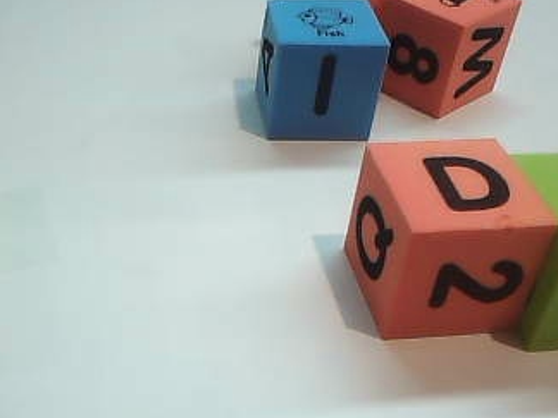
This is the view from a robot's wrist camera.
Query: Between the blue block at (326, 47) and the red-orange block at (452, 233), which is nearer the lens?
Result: the red-orange block
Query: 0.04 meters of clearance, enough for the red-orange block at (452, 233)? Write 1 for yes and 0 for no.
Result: 0
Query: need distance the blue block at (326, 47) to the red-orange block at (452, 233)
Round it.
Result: approx. 13 centimeters
